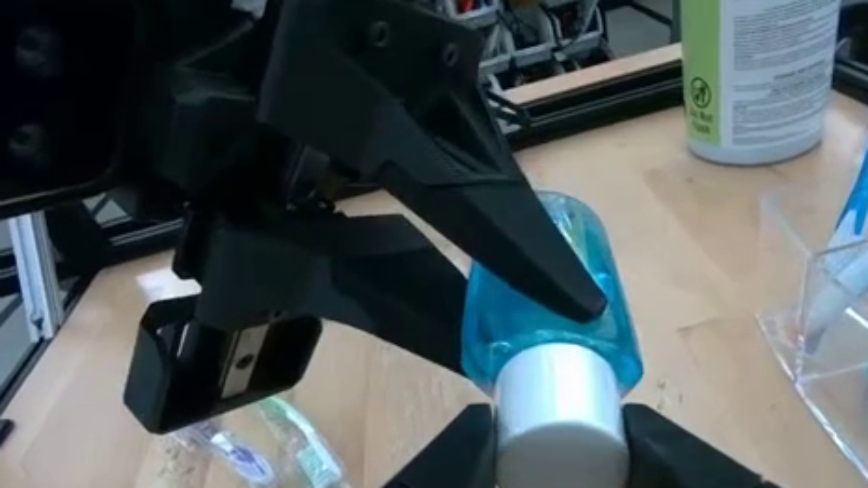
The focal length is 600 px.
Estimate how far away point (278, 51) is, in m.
0.110
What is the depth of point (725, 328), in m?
0.341
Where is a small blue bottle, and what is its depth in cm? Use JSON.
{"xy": [554, 366], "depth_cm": 10.5}
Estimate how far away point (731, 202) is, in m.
0.439
